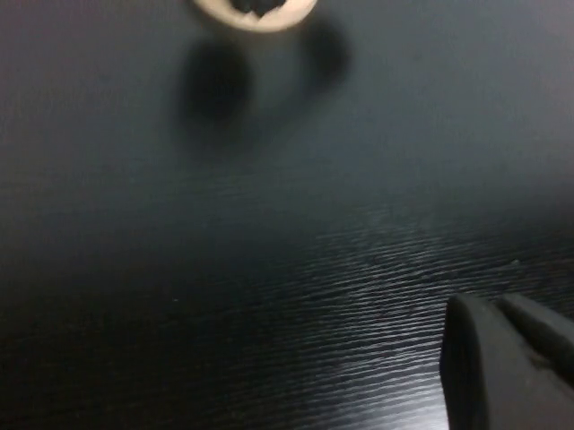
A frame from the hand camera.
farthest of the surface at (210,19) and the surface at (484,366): The surface at (210,19)
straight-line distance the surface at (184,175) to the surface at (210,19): 143 mm
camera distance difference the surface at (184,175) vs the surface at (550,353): 268 mm
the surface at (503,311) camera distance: 106 mm
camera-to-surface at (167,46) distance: 405 mm
